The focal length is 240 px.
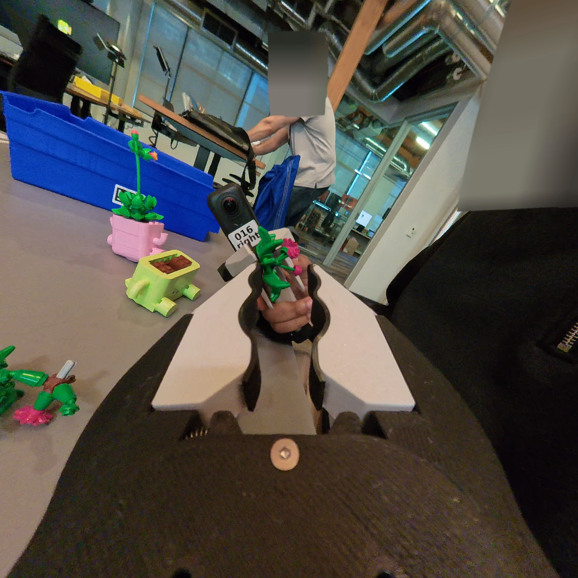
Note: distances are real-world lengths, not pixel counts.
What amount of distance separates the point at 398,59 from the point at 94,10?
190.53 inches

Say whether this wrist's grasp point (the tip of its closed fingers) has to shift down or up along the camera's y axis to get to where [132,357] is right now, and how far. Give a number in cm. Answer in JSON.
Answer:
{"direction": "down", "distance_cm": 6.7}

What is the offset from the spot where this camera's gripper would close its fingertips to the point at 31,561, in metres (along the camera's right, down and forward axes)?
(-0.043, 0.059, -0.113)

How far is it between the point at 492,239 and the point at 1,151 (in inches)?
27.95

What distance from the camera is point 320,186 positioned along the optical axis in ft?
6.254

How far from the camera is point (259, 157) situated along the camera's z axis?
4.773 metres

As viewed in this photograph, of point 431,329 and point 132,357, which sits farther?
point 431,329

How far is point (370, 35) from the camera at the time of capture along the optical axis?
2.273 m

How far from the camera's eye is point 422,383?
2.70 inches

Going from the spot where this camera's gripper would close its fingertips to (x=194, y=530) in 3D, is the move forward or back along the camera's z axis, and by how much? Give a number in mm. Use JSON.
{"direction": "back", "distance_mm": 112}

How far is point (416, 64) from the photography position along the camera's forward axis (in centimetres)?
272.8

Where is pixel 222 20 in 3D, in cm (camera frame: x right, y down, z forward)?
(-125.1, -503.4, 454.9)

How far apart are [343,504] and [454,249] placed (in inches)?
11.78

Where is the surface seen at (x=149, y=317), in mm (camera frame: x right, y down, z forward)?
(-133, 28, 232)

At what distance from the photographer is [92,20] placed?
3.940m

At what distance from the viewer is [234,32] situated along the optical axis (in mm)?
4672

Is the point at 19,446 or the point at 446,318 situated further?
the point at 446,318

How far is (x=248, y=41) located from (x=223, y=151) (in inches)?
203.27

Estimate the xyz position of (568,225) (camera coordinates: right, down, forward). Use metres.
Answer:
(0.225, -0.051, 0.195)

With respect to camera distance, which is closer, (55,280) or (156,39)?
(55,280)

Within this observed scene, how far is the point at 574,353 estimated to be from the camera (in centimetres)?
15.4

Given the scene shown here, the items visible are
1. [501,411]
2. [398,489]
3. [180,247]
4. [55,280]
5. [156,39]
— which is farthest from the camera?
[156,39]

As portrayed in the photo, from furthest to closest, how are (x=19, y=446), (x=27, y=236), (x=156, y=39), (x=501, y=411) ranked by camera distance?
(x=156, y=39)
(x=27, y=236)
(x=501, y=411)
(x=19, y=446)

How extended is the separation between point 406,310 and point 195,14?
6.980 m

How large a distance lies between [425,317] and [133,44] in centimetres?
758.4

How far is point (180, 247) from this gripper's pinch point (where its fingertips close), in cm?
31.1

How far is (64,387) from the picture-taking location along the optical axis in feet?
0.408
